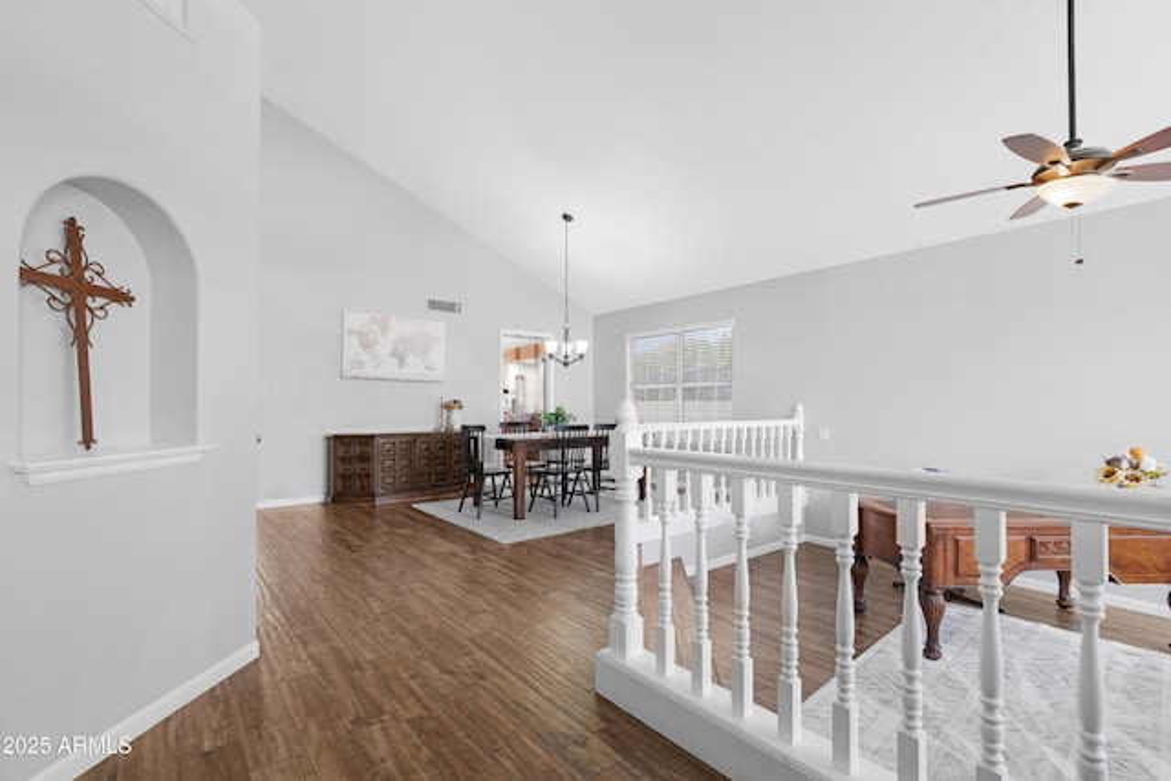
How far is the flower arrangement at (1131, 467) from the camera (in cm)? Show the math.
Edge pixels: (1096, 472), (1166, 472)
Physical size: about 37.5 cm
Apparent size = 1166 - 1096 = 70 px
Focal length: about 500 px
Distance = focal length * physical size / apparent size = 500 * 37.5 / 70 = 267.9 cm
